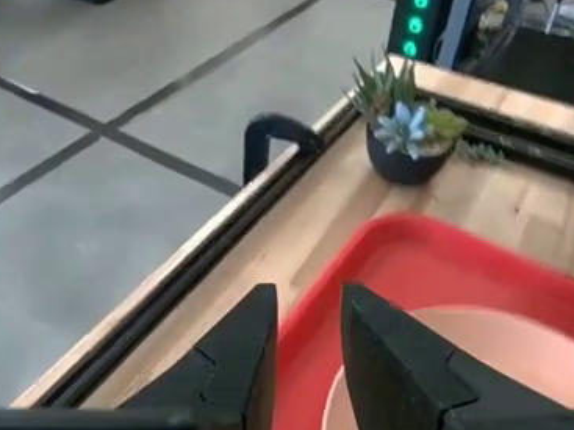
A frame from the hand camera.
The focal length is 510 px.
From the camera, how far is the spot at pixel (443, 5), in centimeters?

~230.2 cm

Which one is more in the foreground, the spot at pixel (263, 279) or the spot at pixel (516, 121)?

the spot at pixel (263, 279)

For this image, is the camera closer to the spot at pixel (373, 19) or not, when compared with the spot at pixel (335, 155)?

no

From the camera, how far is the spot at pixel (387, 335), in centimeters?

~7.9 cm

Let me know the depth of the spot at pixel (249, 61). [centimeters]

~274.1 cm

